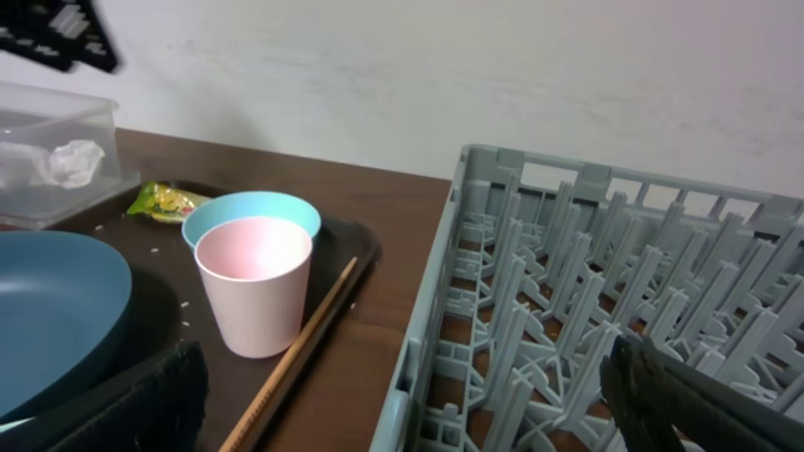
Q: Give me the range from the camera to the brown serving tray at pixel (148, 242). A rough figure will do. Answer in a sentence.
A: Its depth is about 40 cm.
Q: What is the maximum extent of the cup at pixel (253, 250)? A rough figure will do. Tell me briefly.
A: Somewhere around 10 cm.
Q: Need depth of the yellow-green snack wrapper at pixel (166, 202) from the camera. A rough figure will do. Answer in a sentence.
A: It's about 45 cm away.
Q: Give your best guess for how wide the cup at pixel (253, 250) is. A rough figure will do. Tell me briefly.
A: The cup at pixel (253, 250): about 6 cm.
